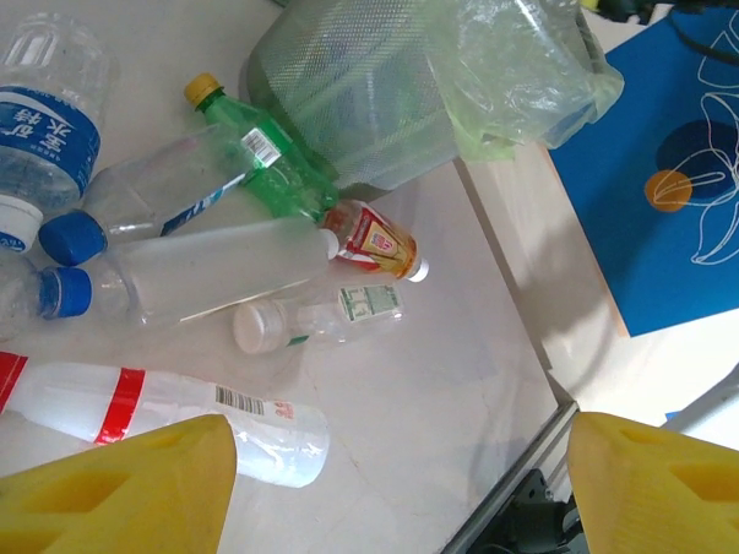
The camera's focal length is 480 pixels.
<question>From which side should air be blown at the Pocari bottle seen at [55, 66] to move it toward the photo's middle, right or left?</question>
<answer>Left</answer>
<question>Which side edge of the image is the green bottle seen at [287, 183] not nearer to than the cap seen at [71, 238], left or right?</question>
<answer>Left</answer>
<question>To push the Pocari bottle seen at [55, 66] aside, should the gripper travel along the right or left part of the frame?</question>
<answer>Left</answer>
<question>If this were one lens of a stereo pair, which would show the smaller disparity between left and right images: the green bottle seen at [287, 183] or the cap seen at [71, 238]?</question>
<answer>The green bottle</answer>
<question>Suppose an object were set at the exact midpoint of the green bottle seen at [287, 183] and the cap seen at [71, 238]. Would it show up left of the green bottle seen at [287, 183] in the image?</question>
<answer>Yes</answer>
